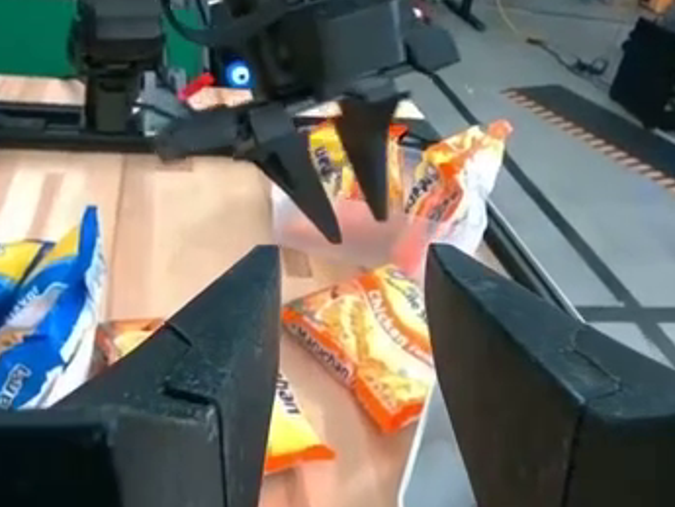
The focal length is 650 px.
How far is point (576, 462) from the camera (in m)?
0.061
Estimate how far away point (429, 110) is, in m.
3.129
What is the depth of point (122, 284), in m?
0.498
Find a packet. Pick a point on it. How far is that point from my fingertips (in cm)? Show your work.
Where the fingertips would meet: at (369, 281), depth ≈ 10.9 cm
Packet: at (357, 322), depth ≈ 45.6 cm
Forward = object depth - fingertip depth = 45.6 - 10.9 = 34.7 cm
Right of the fingertips ≈ 2.5 cm
Down from the fingertips ≈ 8.8 cm
Total distance = sqrt(forward^2 + right^2 + down^2) = sqrt(34.7^2 + 2.5^2 + 8.8^2) = 35.9 cm
